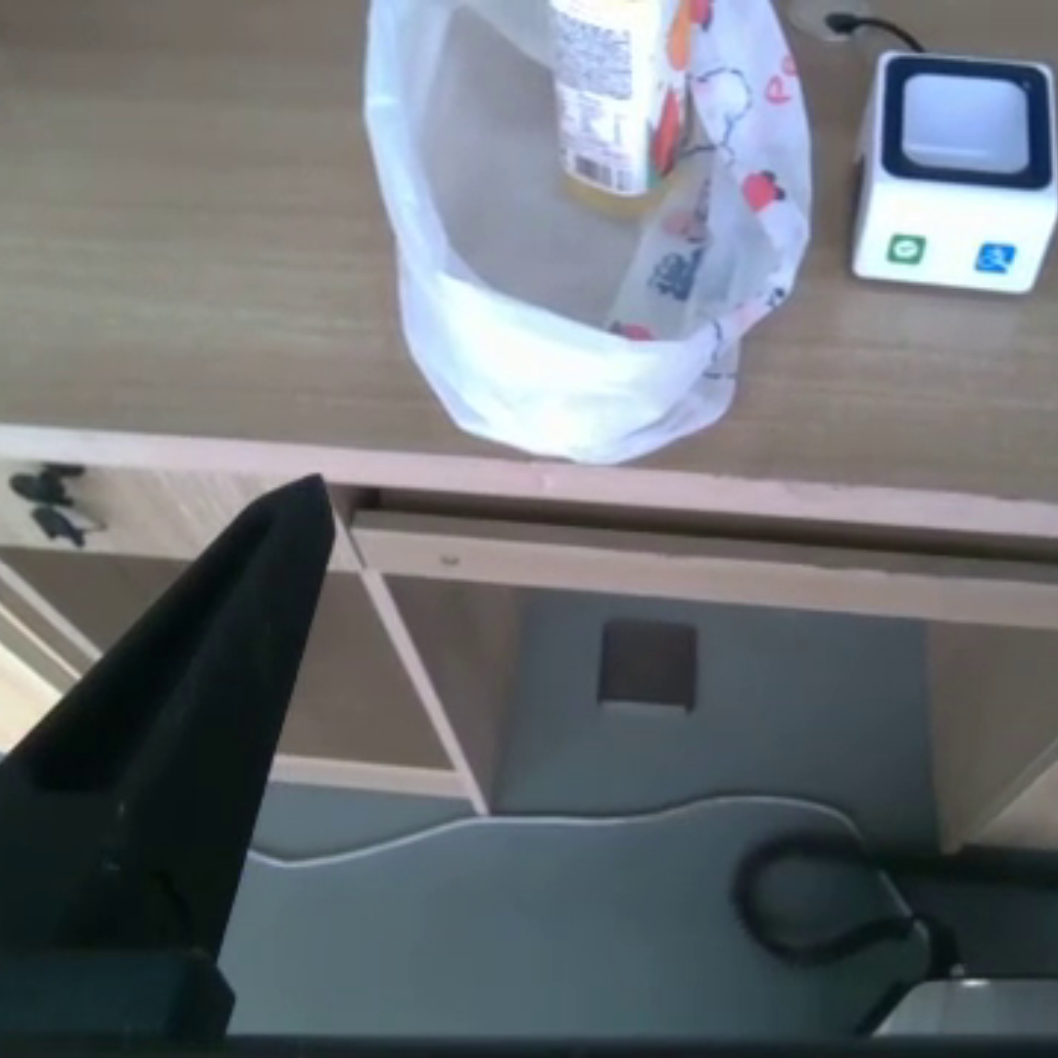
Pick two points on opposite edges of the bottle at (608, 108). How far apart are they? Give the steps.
True span ≈ 7.0 cm
Endpoints: (559, 108), (689, 108)
Span in the image = 689 - 559 = 130 px
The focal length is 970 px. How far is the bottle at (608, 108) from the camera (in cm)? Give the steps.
Depth = focal length × true span / span in the image = 970 × 7.0 / 130 = 52.2 cm
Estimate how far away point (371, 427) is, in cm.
46.7
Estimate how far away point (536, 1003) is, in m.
0.985
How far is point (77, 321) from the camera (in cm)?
50.6
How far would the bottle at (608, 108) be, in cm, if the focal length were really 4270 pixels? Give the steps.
Depth = focal length × true span / span in the image = 4270 × 7.0 / 130 = 229.9 cm
